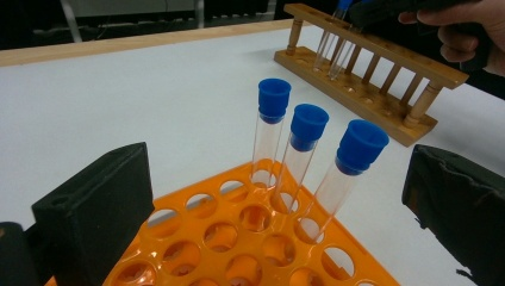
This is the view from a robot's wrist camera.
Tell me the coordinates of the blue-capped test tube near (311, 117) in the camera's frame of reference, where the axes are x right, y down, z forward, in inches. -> 1.1, -0.5, 4.7
